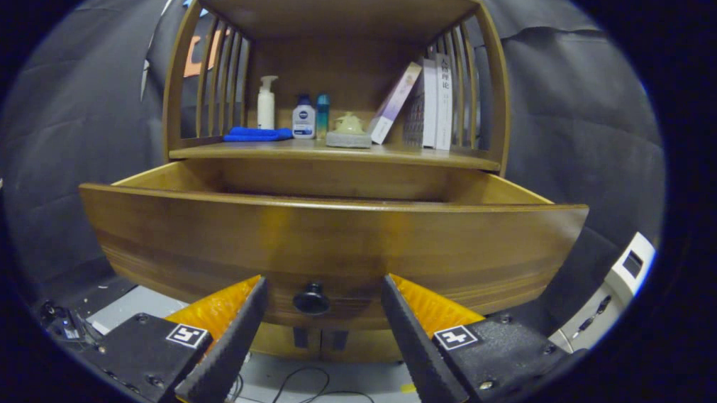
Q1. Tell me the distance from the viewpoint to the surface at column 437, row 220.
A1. The camera is 13.8 centimetres from the surface at column 437, row 220.

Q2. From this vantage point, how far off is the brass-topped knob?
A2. I don't see the brass-topped knob anywhere in the frame.

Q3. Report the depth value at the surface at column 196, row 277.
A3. Looks like 14.5 centimetres.

